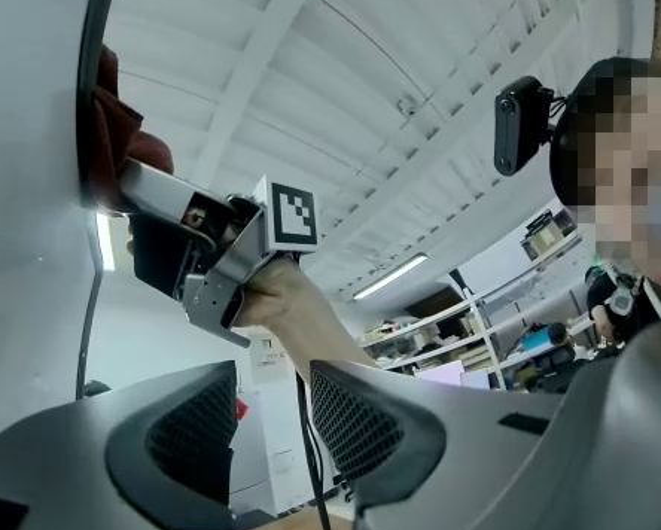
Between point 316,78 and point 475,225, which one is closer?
point 316,78

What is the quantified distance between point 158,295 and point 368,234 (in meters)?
2.602

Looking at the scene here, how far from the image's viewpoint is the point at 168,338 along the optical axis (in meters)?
1.918

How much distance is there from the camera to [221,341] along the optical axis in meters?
2.307

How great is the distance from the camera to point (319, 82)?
1054 millimetres

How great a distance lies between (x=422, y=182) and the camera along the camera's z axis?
2.173m

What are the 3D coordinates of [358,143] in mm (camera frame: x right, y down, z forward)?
(232, -880, 1538)

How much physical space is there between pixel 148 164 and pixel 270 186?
4.15 inches

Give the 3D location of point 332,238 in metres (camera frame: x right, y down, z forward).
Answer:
(0.029, -0.286, 2.487)

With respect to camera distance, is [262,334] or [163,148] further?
[262,334]

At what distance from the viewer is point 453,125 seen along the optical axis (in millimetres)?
1564

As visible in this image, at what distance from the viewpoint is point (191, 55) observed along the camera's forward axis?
676 millimetres

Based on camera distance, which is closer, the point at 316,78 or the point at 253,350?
the point at 316,78

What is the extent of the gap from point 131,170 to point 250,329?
2.709 m

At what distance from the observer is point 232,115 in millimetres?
987

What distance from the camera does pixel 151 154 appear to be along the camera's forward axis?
133 millimetres

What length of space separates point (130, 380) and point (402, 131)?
10.471 ft

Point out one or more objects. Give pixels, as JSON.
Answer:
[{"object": "cloth", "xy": [107, 122]}]
